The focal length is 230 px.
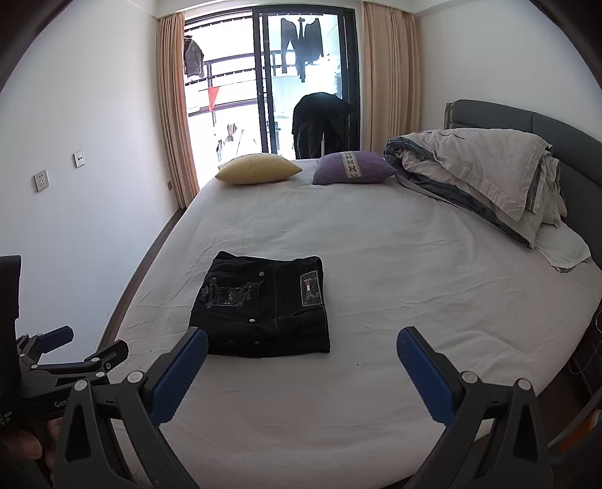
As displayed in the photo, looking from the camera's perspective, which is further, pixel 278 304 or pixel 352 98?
pixel 352 98

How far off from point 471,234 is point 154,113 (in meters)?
2.701

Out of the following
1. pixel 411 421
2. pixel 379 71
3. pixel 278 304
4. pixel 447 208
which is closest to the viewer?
pixel 411 421

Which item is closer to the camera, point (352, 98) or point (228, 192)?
point (228, 192)

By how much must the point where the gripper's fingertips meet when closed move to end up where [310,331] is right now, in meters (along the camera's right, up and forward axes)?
(0.018, -0.082, 0.238)

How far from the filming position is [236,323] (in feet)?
1.248

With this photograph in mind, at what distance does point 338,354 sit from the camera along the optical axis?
1.169 ft

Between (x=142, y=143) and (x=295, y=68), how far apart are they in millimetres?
2328

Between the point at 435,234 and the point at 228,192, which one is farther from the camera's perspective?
the point at 228,192

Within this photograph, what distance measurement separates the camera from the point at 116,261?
132.7cm

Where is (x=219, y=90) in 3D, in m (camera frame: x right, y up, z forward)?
(-1.330, 2.782, 2.910)

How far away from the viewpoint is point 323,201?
901 mm

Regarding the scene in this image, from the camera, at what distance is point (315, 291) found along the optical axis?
428 mm

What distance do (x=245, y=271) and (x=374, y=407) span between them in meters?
0.367

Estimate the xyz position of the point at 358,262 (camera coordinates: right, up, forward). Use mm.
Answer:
(146, -9, 563)

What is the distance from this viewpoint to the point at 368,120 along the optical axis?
2.252 meters

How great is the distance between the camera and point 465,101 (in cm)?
138.5

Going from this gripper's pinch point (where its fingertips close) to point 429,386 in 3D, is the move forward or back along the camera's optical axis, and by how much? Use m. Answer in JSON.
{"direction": "back", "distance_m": 0.054}

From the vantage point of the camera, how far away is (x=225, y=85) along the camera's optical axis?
2.865m

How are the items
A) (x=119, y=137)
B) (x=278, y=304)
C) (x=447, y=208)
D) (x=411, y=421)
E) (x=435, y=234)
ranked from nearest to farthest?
(x=411, y=421) → (x=278, y=304) → (x=435, y=234) → (x=447, y=208) → (x=119, y=137)

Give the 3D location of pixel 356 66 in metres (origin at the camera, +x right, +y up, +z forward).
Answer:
(0.693, 2.358, 2.042)

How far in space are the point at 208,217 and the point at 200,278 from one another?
37.3 centimetres

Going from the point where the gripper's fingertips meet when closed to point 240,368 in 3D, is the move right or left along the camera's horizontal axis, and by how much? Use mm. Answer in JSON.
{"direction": "left", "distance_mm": 98}

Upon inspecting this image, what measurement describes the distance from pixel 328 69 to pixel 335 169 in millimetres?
2575

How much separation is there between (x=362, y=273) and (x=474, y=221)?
672 mm

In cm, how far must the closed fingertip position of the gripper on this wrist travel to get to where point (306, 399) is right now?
23.6

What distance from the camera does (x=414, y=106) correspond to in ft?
7.132
